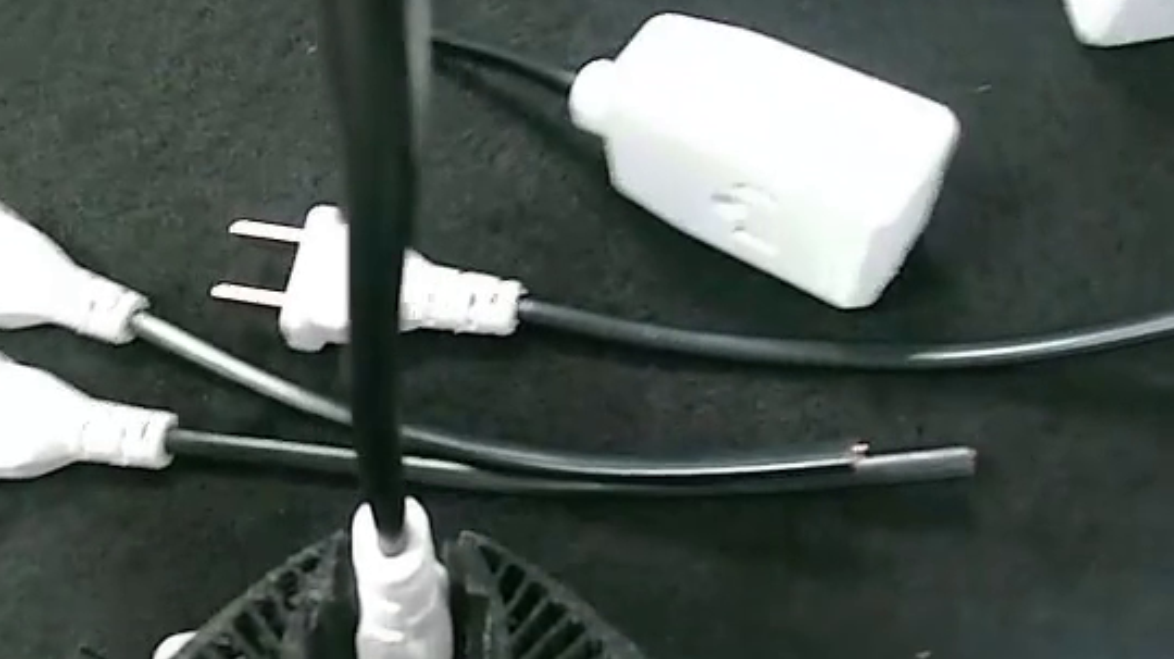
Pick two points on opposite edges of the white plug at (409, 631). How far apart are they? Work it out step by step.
Actual span: about 1.1 cm
Endpoints: (357, 634), (450, 629)
Apparent span = sqrt((450 - 357)^2 + (634 - 629)^2) = 93 px
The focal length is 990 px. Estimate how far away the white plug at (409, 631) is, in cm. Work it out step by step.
Depth = focal length * actual span / apparent span = 990 * 1.1 / 93 = 11.7 cm
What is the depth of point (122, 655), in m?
0.168
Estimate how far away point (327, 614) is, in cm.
11.6
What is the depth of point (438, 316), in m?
0.165
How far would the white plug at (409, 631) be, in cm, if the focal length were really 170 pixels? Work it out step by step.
Depth = focal length * actual span / apparent span = 170 * 1.1 / 93 = 2.0 cm
